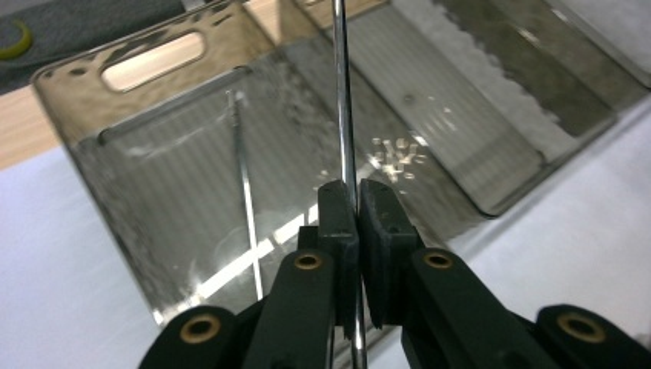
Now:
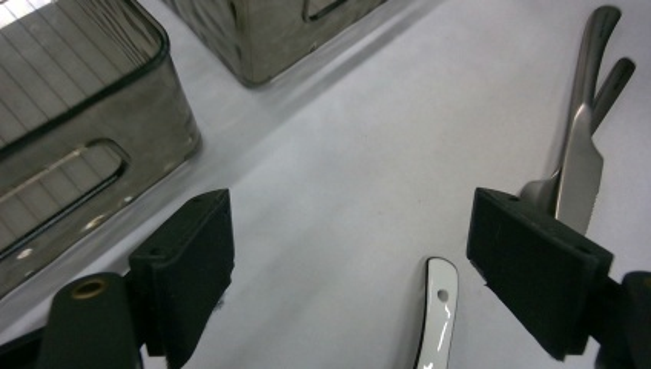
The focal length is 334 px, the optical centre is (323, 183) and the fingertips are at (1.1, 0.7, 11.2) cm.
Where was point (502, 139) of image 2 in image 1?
[615, 296]
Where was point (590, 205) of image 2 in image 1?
out of view
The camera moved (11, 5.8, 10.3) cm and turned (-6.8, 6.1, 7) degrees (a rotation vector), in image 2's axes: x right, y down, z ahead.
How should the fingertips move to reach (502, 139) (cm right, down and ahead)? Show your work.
Match in image 1: (615, 296)
Lens distortion: small
Without the rotation = (615, 296) rotated by (6.8, -6.1, -7) degrees = (559, 216)
Parallax in y = 216 − 139 = 77 px
Pixels from centre = 216 − 183 = 33 px
Depth = (focal length × move down − pixels from centre × move ahead) ÷ parallax = (334 × 5.8 − 33 × 10.3) ÷ 77 = (1937.2 − 339.9) ÷ 77 = 1597.3 ÷ 77 = 20.7 cm
Right of the camera ≈ 11.2 cm
Down from the camera ≈ -2.8 cm
Offset = (right, down, depth) − fingertips = (11.2, -2.8, 20.7) − (1.1, 0.7, 11.2) = (10.1, -3.5, 9.5) cm
Between the fingers? no
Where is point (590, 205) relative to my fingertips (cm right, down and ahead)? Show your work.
Match in image 1: out of view, so can't triangulate
Depth by eye ≈ 18.5 cm
Right of the camera ≈ 15.0 cm
Down from the camera ≈ 1.2 cm
Offset = (right, down, depth) − fingertips = (15.0, 1.2, 18.5) − (1.1, 0.7, 11.2) = (13.9, 0.5, 7.3) cm
Between the fingers? no
